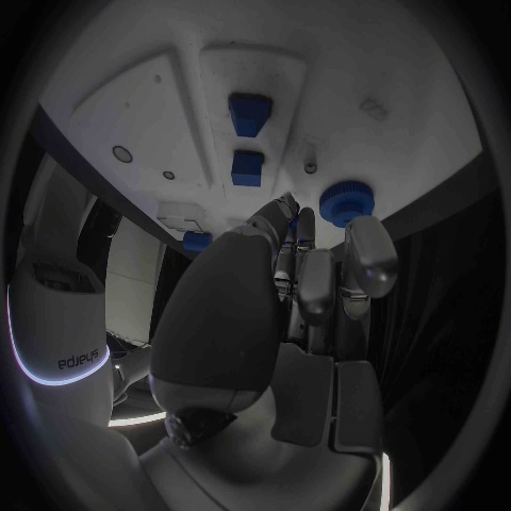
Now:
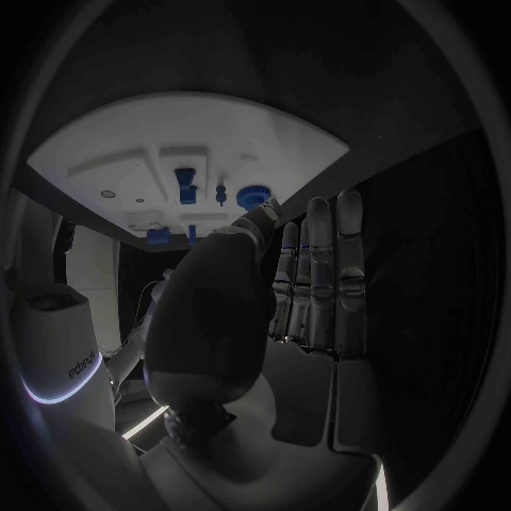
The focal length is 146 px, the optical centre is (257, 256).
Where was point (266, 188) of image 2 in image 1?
[370, 189]
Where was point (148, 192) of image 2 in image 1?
[180, 158]
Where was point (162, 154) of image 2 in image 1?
[209, 48]
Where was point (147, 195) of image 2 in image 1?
[179, 165]
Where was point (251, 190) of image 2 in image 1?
[350, 187]
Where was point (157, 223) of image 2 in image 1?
[194, 220]
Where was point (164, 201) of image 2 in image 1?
[206, 184]
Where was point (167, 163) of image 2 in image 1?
[218, 74]
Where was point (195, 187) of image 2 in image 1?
[262, 157]
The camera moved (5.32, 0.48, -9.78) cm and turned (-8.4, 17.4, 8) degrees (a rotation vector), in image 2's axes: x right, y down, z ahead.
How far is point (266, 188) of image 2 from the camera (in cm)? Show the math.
In image 1: (370, 189)
Lens distortion: too large to triangulate
Estimated depth ≈ 23.1 cm
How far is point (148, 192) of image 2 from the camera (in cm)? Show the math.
In image 1: (180, 158)
Lens distortion: too large to triangulate
Estimated depth ≈ 16.4 cm
